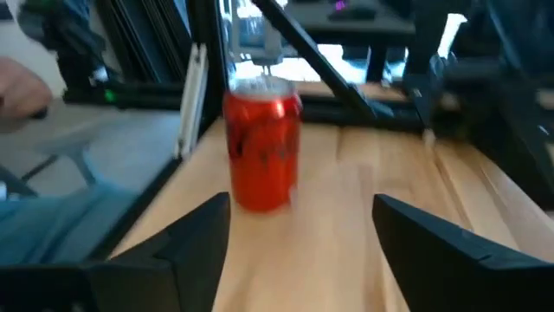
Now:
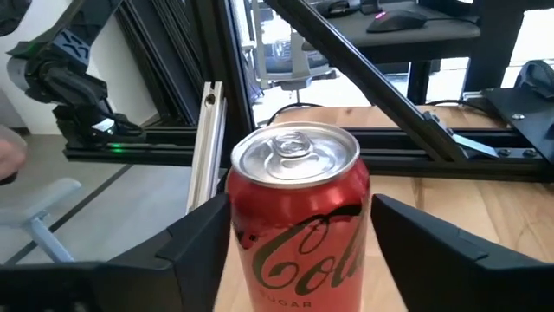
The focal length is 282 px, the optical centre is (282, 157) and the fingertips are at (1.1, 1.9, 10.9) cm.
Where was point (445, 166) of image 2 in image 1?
[360, 120]
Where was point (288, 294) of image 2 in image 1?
[254, 160]
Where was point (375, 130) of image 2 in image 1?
[319, 97]
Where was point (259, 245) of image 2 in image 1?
[240, 134]
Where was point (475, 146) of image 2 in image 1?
[380, 108]
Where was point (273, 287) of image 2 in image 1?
[245, 157]
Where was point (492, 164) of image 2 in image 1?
[390, 120]
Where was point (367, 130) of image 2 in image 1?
[314, 97]
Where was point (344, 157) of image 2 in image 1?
[288, 91]
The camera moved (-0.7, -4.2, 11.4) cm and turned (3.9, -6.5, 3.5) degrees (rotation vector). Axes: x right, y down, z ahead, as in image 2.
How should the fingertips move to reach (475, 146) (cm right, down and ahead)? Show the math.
In image 1: (380, 108)
Lens distortion: small
Corrected for the turn = (380, 108) rotated by (-3.9, 6.5, -3.5) degrees = (413, 119)
Disparity in x = 413 - 475 = -62 px
Pixels from centre = 413 - 282 = 131 px
Depth = (focal length * move right - pixels from centre * move ahead) / disparity = (282 * (-0.7) - 131 * 11.4) / (-62) = (-197.4 - 1493.4) / (-62) = -1690.8 / (-62) = 27.3 cm
Right of the camera ≈ 18.9 cm
Down from the camera ≈ -1.0 cm
From the fingertips = (right, down, depth) - fingertips = (18.9, -1.0, 27.3) - (1.1, 1.9, 10.9) = (17.8, -2.9, 16.4) cm
Would the fingertips close on that exact spot? no
